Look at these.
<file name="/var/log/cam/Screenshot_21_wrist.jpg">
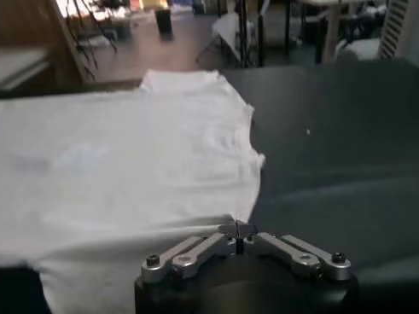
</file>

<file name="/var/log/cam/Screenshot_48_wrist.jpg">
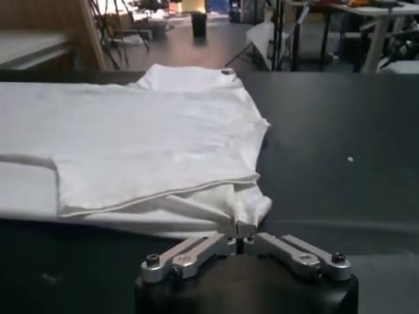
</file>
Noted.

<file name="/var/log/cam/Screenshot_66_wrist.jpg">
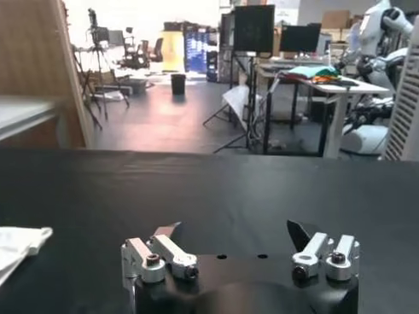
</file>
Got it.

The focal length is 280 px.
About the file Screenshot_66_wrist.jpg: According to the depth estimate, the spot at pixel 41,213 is 0.45 meters from the camera.
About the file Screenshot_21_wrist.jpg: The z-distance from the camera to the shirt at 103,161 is 0.44 meters.
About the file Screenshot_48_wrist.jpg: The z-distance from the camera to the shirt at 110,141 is 0.36 meters.
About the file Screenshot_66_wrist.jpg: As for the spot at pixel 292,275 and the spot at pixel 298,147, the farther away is the spot at pixel 298,147.
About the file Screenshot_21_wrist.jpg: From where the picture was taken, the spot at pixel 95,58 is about 4.00 meters away.
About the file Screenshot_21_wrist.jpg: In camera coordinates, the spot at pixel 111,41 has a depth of 4.70 meters.
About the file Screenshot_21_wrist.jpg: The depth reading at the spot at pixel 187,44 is 4.12 meters.
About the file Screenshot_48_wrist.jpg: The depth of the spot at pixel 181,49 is 4.16 meters.
